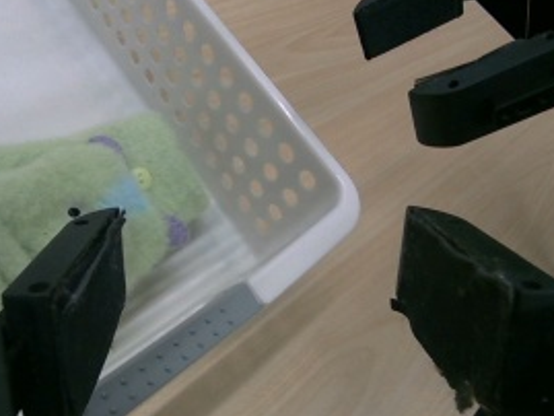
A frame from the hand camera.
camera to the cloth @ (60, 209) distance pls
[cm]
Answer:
Around 15.8 cm.
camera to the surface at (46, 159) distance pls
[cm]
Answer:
Around 16.1 cm.
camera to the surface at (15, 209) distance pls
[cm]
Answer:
Around 14.8 cm.
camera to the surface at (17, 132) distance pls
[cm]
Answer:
Around 21.6 cm.
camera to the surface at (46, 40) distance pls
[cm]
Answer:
Around 24.8 cm.
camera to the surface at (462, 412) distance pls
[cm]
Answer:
Around 25.2 cm.
